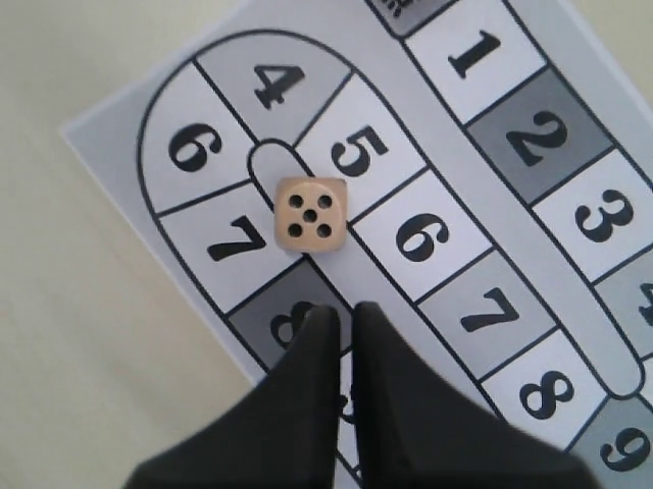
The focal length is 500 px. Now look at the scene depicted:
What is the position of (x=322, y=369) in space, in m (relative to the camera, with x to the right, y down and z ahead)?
(0.000, 0.024, 0.085)

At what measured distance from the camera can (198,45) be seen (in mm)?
222

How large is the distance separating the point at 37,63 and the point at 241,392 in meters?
0.17

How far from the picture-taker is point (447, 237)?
22.5 cm

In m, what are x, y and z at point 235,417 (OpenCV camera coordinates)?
(-0.012, 0.027, 0.070)

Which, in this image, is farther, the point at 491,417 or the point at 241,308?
the point at 241,308

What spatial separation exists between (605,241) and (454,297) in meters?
0.07

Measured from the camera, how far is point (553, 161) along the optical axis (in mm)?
222

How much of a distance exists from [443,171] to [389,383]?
15.9 cm

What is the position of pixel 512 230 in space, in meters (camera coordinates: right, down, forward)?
(0.083, 0.003, 0.224)

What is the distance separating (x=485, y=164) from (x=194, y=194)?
0.426ft

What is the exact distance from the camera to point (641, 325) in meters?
0.23

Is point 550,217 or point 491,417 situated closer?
point 491,417

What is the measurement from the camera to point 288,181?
199 millimetres

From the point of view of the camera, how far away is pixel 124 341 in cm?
22.9

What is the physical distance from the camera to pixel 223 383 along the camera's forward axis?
229 millimetres

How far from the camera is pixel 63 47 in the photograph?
222 mm

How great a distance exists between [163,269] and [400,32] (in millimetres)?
149

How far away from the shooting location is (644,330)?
0.23 metres

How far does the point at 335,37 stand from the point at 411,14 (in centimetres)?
3.5
